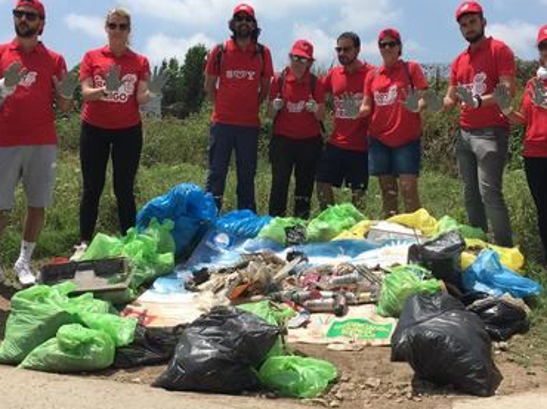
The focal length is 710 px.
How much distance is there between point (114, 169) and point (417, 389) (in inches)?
131

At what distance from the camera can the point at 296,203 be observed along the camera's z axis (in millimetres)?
7249

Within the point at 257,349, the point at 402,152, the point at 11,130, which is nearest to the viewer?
the point at 257,349

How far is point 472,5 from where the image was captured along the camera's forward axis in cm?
576

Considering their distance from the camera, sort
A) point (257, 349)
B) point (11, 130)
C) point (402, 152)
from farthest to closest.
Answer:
point (402, 152)
point (11, 130)
point (257, 349)

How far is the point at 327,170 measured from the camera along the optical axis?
7.02 meters

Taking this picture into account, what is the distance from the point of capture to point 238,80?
650 cm

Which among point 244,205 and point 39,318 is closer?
point 39,318

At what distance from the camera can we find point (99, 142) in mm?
5908

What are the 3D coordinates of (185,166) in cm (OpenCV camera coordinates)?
(-164, -72, 1330)

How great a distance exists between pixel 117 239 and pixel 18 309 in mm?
1541

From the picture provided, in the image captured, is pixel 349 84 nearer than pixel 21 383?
No

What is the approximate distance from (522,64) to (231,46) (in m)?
13.9

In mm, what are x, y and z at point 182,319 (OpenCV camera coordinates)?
(-629, 797, 4999)

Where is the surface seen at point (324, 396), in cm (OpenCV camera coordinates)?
(27, 101, 378)

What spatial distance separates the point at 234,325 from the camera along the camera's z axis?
390cm

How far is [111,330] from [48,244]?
2.72m

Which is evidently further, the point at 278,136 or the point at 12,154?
the point at 278,136

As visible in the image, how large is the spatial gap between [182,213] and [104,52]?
1528mm

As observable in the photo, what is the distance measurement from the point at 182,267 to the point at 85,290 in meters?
1.11

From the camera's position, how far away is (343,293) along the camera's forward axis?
523 cm

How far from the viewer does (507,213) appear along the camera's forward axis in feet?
19.5

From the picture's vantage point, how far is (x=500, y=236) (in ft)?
19.6
